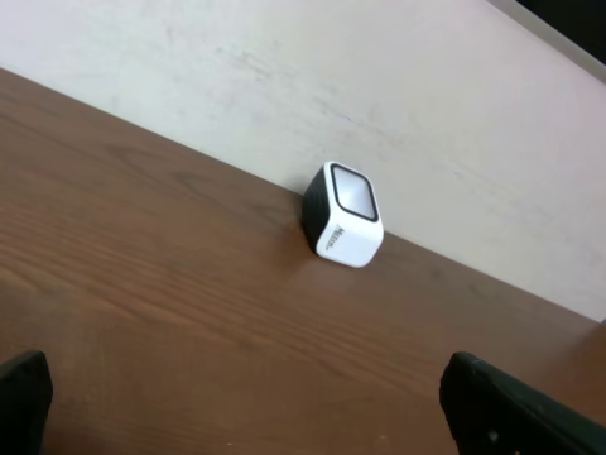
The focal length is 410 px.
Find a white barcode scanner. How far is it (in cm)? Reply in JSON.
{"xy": [341, 223], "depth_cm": 50.7}
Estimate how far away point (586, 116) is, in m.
0.63
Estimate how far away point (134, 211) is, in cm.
42.3
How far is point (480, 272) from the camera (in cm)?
78.2
